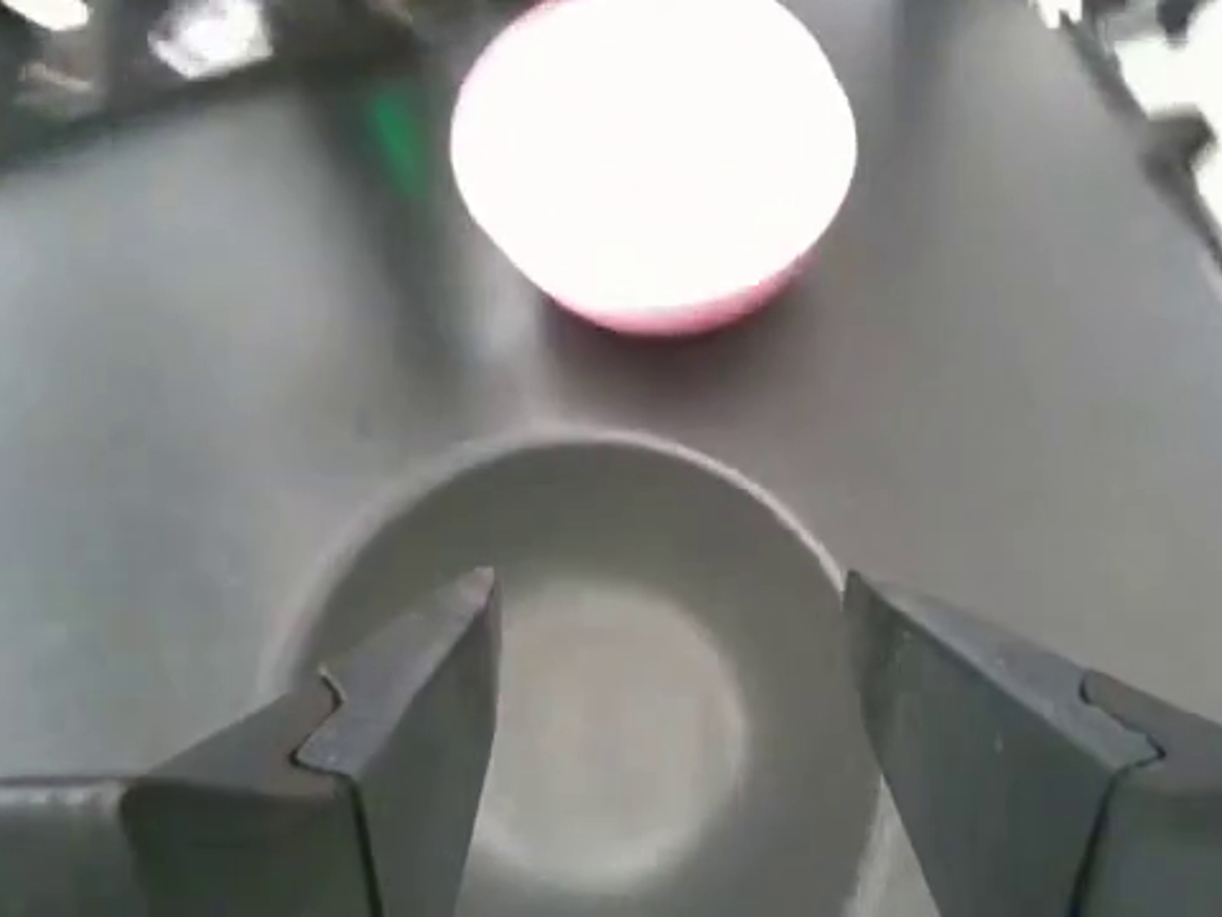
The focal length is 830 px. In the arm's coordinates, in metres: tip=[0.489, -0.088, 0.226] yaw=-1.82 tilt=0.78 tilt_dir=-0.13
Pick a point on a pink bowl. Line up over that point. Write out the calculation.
Pink bowl: at (655, 136)
Where the gripper would land: (697, 748)
Gap right in the picture ≈ -0.006 m
Gap up in the picture ≈ 0.262 m
Picture right, in the arm's axes = (cos(yaw), sin(yaw)) = (cos(-1.82), sin(-1.82)) = (-0.247, -0.969)
Picture up, in the arm's axes = (-sin(yaw), cos(yaw)) = (0.969, -0.247)
Move = gap right × picture right + gap up × picture up = -0.006 × (-0.247, -0.969) + 0.262 × (0.969, -0.247) = (0.255, -0.059) m
Target = tip + move = (0.489, -0.088) + (0.255, -0.059) = (0.744, -0.147) m
Length of the move = √(0.255² + (-0.059)²) = 0.262 m
Lined up already (within 0.02 m)? 0.262 ≥ 0.02, so no
